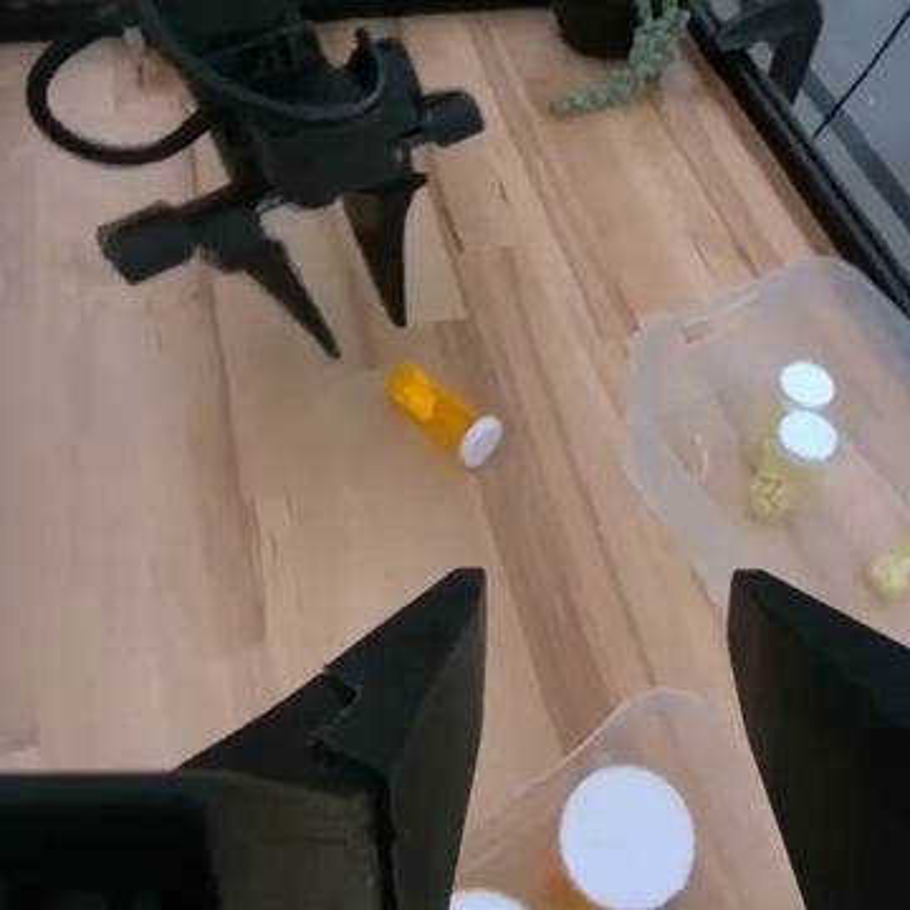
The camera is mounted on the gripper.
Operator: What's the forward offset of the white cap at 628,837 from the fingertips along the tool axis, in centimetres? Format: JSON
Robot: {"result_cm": 11}
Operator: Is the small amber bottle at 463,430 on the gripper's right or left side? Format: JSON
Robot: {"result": "left"}
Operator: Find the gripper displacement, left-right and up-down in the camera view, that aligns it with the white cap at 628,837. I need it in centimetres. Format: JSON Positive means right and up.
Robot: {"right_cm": 2, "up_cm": -15}
